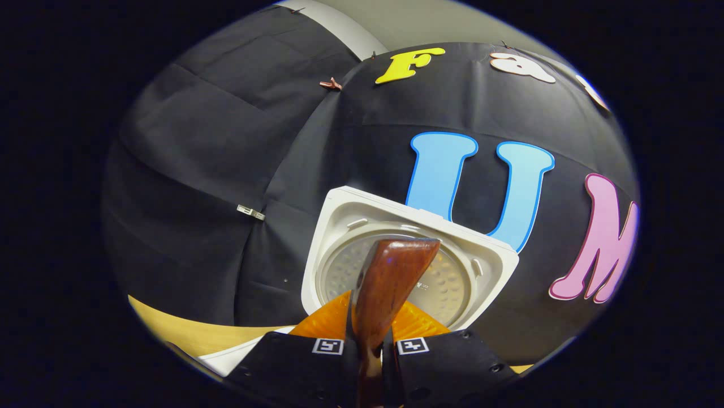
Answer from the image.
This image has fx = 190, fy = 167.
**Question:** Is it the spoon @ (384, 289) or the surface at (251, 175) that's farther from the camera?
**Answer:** the surface at (251, 175)

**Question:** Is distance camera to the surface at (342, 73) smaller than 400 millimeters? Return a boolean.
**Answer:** false

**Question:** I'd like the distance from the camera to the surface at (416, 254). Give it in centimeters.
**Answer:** roughly 6.9 centimeters

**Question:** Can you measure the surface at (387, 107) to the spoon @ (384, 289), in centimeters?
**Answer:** roughly 59.1 centimeters

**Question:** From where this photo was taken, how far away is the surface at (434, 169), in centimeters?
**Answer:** roughly 36.9 centimeters

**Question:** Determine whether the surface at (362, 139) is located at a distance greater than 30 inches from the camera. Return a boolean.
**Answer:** false

